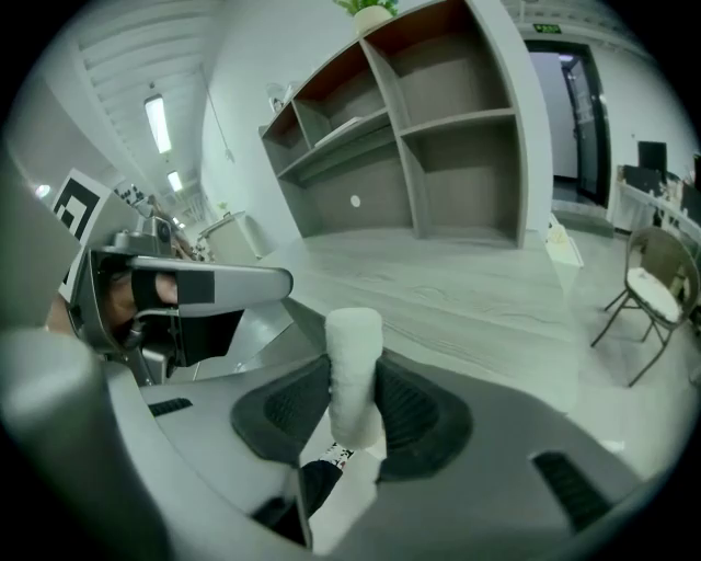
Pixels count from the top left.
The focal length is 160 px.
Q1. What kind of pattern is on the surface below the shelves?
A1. Wood grain

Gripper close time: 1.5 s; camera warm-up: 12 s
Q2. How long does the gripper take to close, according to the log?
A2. The gripper takes 1.5 s to close.

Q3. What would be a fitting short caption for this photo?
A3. Gripper holding a white object near shelves

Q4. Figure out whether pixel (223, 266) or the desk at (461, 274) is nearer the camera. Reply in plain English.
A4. Pixel (223, 266) is closer.

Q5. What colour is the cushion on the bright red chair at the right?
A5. The chair isn't bright red; it's a brownish one, and its cushion is white.

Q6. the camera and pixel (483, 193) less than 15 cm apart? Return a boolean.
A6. False

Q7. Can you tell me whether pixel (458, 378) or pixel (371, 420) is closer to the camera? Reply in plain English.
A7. Pixel (458, 378) sits closer.

